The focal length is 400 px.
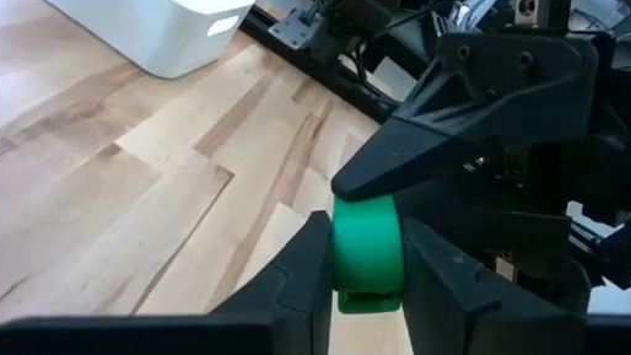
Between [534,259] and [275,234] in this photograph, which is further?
[275,234]

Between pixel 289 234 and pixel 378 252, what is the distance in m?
0.243

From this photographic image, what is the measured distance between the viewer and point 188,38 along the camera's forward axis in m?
0.362

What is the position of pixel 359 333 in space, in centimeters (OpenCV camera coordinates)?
(3.3, 11.7, 30.2)

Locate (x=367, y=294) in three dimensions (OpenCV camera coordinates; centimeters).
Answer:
(1.3, 3.0, 10.2)

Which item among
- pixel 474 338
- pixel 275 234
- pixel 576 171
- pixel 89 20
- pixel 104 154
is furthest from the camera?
pixel 89 20

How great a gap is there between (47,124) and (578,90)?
1.031ft

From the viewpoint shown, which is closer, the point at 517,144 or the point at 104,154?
the point at 517,144

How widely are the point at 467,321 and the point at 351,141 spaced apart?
45.8 centimetres

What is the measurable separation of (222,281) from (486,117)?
0.685 feet

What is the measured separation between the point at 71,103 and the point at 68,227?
0.117 meters

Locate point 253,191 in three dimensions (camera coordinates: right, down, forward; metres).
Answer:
(-0.053, 0.011, 0.348)

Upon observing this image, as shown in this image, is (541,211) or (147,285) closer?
(541,211)

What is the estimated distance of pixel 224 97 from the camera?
42.5cm

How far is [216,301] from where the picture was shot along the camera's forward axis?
25.9 centimetres

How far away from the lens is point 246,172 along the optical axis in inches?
14.19

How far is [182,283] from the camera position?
254 mm

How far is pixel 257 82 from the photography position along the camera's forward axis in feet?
1.591

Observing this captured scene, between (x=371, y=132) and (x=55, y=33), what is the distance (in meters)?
0.383

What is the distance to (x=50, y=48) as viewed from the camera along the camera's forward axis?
0.335 meters

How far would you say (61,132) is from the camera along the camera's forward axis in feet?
0.931

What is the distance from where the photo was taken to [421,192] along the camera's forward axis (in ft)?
0.473

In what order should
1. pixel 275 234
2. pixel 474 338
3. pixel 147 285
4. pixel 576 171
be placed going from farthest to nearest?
pixel 275 234 → pixel 147 285 → pixel 576 171 → pixel 474 338
